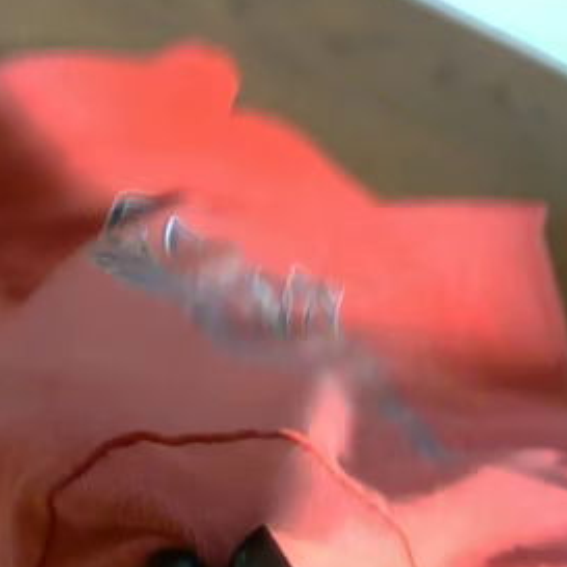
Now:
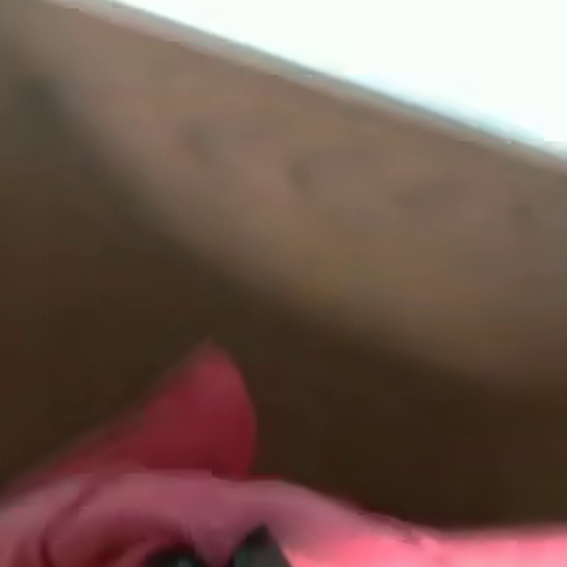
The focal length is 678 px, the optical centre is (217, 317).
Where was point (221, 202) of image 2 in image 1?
[167, 9]
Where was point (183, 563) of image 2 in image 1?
on the gripper
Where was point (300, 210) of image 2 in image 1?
[241, 30]
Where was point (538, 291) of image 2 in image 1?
[462, 138]
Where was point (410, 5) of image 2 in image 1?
out of view
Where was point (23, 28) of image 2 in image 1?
out of view
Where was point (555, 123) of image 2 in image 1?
out of view
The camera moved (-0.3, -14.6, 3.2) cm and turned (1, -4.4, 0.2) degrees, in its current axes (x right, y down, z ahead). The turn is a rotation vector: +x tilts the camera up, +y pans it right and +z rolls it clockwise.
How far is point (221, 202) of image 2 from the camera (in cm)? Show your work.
Match in image 1: (167, 9)
Lens distortion: small
Corrected for the turn = (167, 9) rotated by (-1, 4.4, -0.2) degrees = (218, 24)
Parallax in y = 24 - 202 = -178 px
Pixels from centre = 24 - 317 = -293 px
Depth = (focal length · move down - pixels from centre · move ahead) / parallax = (678 · (-14.6) - (-293) · 3.2) / (-178) = (-9898.8 - (-937.6)) / (-178) = -8961.2 / (-178) = 50.3 cm
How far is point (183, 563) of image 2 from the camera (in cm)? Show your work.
Match in image 1: it moves with the camera, so can't triangulate
Depth by eye ≈ 8.0 cm
